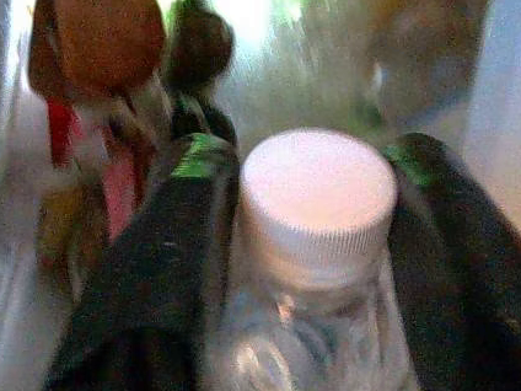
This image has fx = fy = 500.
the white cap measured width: 2.5 cm.
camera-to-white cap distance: 8.6 cm.
